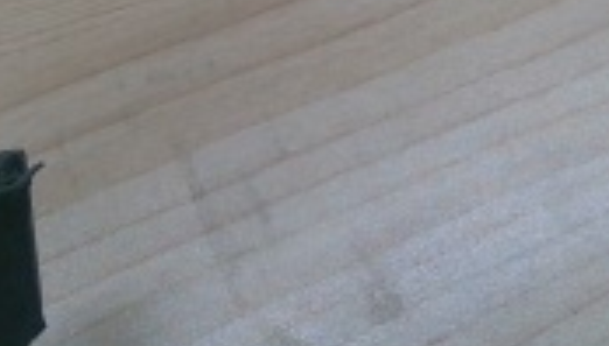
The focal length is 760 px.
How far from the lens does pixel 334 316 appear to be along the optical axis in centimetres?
12.1

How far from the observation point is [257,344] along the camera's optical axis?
0.118 m

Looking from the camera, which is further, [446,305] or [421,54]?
[421,54]

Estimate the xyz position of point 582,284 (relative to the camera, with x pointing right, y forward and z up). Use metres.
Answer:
(0.045, 0.125, -0.018)

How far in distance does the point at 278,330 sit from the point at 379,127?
41 mm

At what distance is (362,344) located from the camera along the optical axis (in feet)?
0.392

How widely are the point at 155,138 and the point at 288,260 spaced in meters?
0.032

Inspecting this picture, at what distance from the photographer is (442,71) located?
0.466 feet

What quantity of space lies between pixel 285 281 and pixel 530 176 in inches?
1.83

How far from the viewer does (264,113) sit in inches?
5.38

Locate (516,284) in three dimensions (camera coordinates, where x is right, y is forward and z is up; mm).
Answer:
(34, 124, -18)

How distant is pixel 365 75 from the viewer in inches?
5.55

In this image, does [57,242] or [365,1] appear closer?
[57,242]

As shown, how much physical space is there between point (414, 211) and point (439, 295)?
1.5cm

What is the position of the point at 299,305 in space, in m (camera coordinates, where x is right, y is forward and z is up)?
(-0.001, 0.121, -0.021)

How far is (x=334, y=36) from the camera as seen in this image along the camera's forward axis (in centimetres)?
14.4

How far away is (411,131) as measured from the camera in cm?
13.6

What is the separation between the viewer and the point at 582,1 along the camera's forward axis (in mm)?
150

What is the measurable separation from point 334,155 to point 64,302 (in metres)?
0.051

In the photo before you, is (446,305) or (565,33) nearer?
(446,305)

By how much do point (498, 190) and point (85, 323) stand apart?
0.072 m
